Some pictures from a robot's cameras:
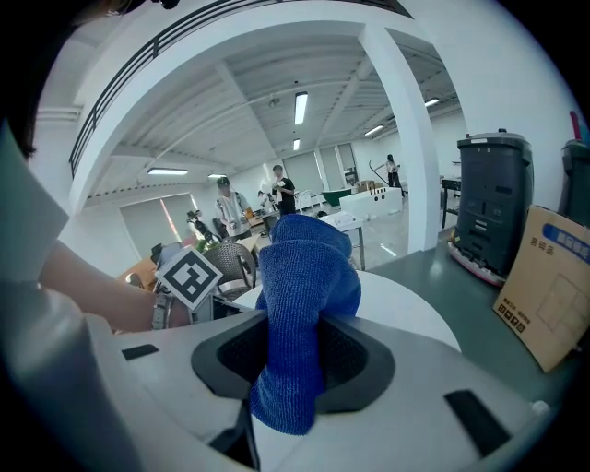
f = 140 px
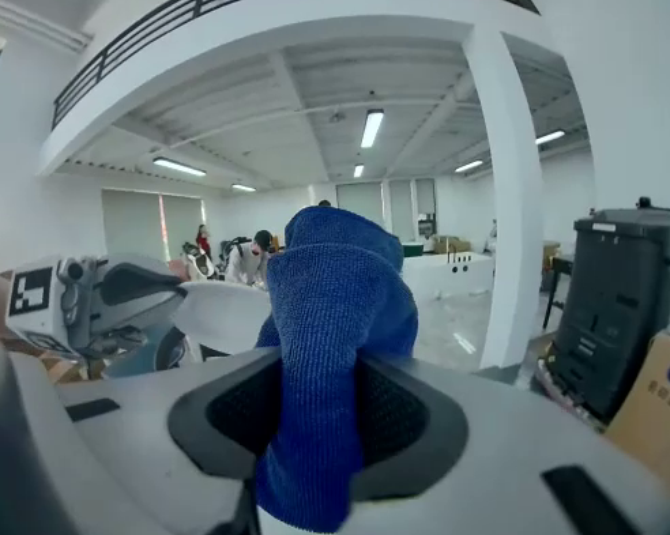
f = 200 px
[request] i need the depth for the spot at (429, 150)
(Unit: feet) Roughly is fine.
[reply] Around 14 feet.
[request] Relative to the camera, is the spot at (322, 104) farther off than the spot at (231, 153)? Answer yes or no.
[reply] No
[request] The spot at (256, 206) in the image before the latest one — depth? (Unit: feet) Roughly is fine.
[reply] That's 19 feet.
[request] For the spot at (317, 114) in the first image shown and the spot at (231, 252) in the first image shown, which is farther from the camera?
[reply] The spot at (317, 114) in the first image shown is further away.
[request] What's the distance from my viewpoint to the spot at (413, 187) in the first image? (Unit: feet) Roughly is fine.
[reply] Around 3 feet.
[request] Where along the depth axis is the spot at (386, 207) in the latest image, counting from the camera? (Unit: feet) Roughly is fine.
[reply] Its depth is about 18 feet.
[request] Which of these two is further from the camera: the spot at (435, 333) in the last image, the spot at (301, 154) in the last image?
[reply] the spot at (301, 154) in the last image
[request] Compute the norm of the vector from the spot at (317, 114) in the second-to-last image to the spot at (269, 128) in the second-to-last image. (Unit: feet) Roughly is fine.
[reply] approx 4 feet
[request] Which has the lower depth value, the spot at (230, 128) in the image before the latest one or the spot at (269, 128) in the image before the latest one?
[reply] The spot at (230, 128) in the image before the latest one, I think.
